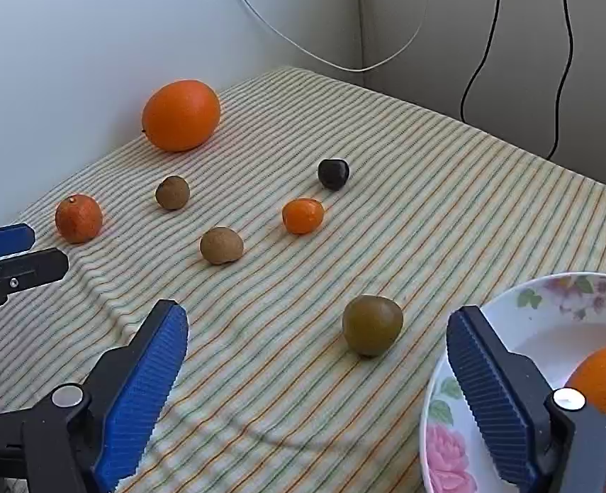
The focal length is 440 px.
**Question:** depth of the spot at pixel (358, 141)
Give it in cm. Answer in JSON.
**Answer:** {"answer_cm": 36.7}

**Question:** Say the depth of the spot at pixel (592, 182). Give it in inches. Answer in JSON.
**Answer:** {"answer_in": 11.5}

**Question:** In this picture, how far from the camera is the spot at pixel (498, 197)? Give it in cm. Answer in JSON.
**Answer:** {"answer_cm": 29.9}

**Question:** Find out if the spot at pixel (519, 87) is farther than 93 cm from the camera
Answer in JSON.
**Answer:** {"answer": false}

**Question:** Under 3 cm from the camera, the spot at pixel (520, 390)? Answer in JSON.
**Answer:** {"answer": false}

